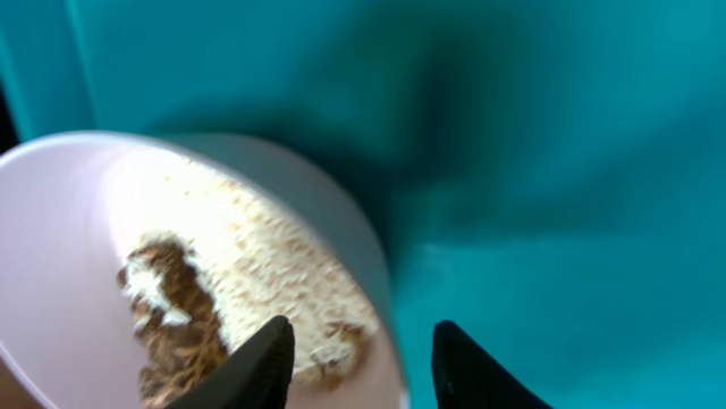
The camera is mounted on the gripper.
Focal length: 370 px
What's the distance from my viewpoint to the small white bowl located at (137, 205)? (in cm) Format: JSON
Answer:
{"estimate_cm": 11.3}
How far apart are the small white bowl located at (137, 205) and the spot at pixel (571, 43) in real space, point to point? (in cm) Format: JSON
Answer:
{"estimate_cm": 12.8}
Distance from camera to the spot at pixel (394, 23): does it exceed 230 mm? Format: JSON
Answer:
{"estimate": false}
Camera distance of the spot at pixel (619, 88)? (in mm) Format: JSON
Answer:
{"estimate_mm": 89}
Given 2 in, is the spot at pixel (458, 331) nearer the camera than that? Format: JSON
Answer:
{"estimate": false}
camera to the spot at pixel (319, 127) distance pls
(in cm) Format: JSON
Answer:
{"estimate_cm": 10.9}
